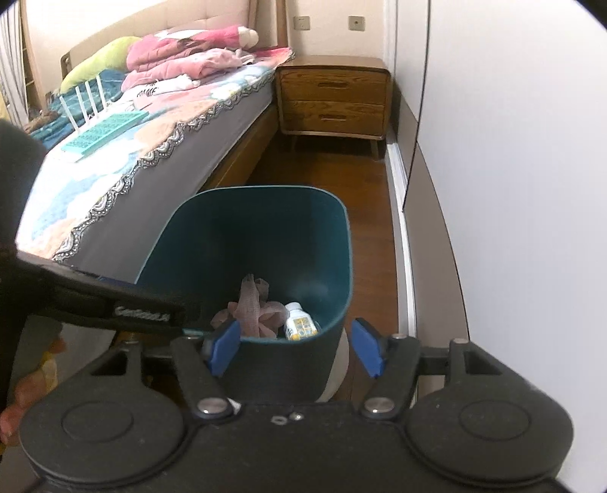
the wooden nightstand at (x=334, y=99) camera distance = 1042 millimetres
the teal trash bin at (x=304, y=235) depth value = 410 millimetres
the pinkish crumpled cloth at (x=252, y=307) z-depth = 445 millimetres
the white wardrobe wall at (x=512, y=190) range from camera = 207 millimetres
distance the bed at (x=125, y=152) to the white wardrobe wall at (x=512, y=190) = 608 millimetres
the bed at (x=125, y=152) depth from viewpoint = 452 millimetres
